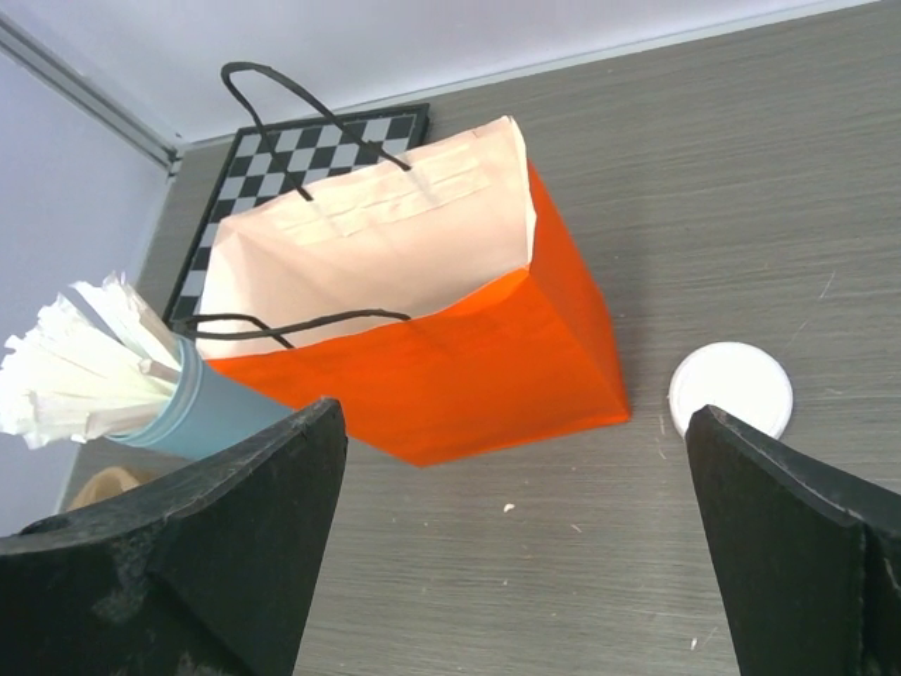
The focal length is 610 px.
> does the gripper need to shift right to line up with the bag located at 466,372
(A) No (B) Yes
A
> Along the gripper's forward direction, how far do the fingertips have left to the bag located at 466,372?
(A) 15.6 cm (B) 10.7 cm (C) 22.8 cm (D) 33.3 cm
A
